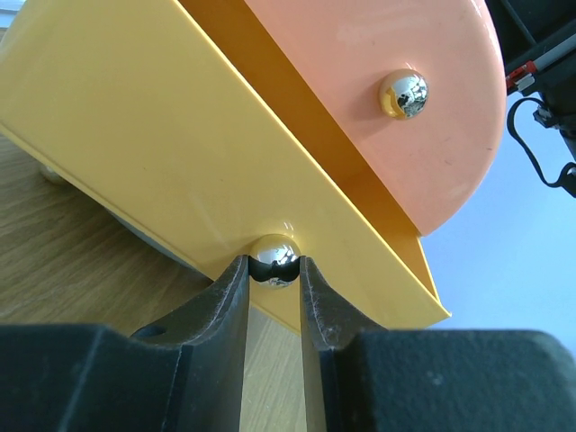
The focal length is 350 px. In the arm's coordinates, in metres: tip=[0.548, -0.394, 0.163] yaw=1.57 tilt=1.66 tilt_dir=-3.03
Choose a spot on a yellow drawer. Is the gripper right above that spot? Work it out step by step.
Yellow drawer: at (136, 116)
Spot straight below the gripper: (275, 264)
Error right in the picture: about -0.076 m
Error up in the picture: about 0.008 m
Picture right, in the arm's axes = (cos(yaw), sin(yaw)) = (cos(1.57), sin(1.57)) = (0.001, 1.000)
Picture up, in the arm's axes = (-sin(yaw), cos(yaw)) = (-1.000, 0.001)
Move = error right * picture right + error up * picture up = -0.076 * (0.001, 1.000) + 0.008 * (-1.000, 0.001) = (-0.008, -0.076) m
Target = tip + move = (0.548, -0.394) + (-0.008, -0.076) = (0.540, -0.470) m
Length of the move = sqrt((-0.008)^2 + (-0.076)^2) = 0.076 m
Lined up (within 0.02 m)? 0.076 >= 0.02, so no
